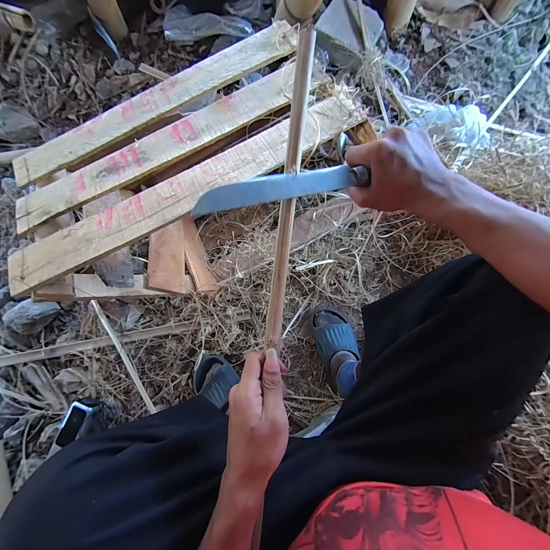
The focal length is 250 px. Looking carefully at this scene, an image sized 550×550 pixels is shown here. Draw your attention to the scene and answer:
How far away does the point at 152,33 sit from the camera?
914 mm

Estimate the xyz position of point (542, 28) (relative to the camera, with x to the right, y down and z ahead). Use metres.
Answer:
(1.054, -0.973, 0.971)

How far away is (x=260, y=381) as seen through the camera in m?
0.26

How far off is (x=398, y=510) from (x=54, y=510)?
329 mm

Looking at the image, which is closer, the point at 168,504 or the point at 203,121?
the point at 168,504

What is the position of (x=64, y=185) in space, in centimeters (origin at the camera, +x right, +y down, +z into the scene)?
(-37.6, -15.9, 43.9)

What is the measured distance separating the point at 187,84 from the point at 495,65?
1.16 meters

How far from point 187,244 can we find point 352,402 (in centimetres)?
52.2

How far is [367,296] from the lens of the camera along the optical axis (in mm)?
709

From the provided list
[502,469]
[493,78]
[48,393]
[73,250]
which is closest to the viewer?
[73,250]

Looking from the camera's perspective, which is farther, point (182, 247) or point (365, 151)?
point (182, 247)

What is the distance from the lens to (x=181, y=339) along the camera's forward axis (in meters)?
0.65

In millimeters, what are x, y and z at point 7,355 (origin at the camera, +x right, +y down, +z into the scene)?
(-706, 212, 650)

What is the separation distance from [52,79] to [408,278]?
4.481 ft

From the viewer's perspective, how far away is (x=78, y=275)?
43.1cm

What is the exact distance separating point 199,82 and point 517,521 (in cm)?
73.1

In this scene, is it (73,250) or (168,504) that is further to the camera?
(73,250)

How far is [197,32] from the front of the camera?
82.7cm

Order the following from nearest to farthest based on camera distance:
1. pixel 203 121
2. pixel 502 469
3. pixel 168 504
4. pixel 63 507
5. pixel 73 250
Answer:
pixel 63 507 → pixel 168 504 → pixel 73 250 → pixel 203 121 → pixel 502 469

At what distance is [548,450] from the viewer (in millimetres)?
488

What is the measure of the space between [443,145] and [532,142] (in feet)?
0.63

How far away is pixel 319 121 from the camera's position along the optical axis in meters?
0.40

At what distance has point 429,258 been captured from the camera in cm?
70.4
